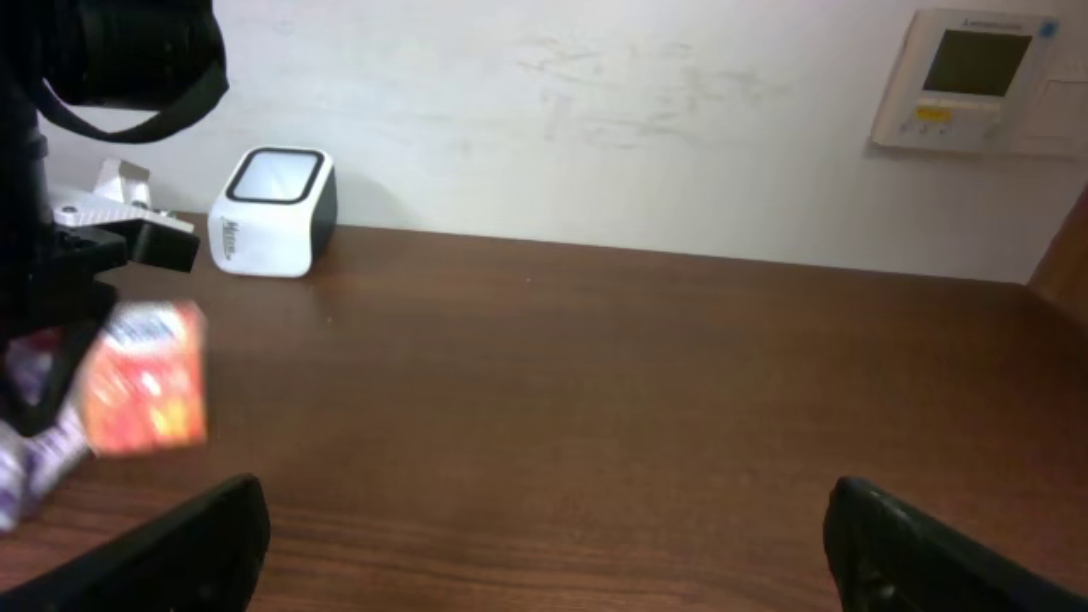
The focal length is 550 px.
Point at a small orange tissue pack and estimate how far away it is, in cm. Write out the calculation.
Pixel: (141, 379)
Edge pixels: (141, 303), (144, 452)
Size in pixels = √((144 − 141)² + (452 − 303)²) = 149 px
Physical size ≈ 8.4 cm
Depth = focal length × physical size ÷ size in pixels = 550 × 8.4 ÷ 149 = 31.0 cm
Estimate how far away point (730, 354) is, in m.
0.452
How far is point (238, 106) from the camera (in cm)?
56.9
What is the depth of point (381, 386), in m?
0.383
